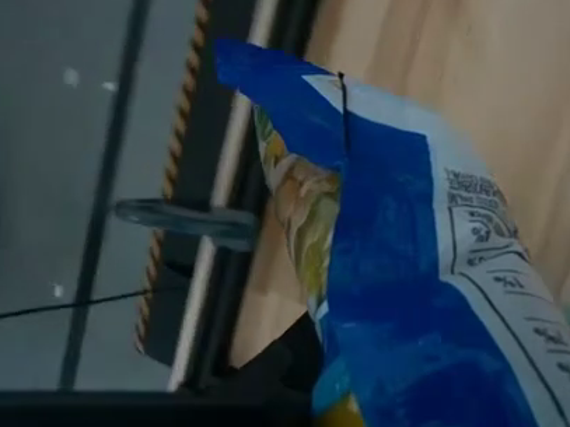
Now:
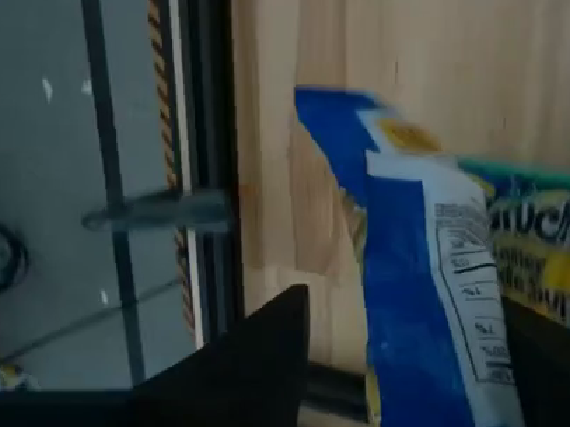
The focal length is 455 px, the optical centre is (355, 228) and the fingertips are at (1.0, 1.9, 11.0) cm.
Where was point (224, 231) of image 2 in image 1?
[242, 250]
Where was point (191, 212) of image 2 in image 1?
[226, 224]
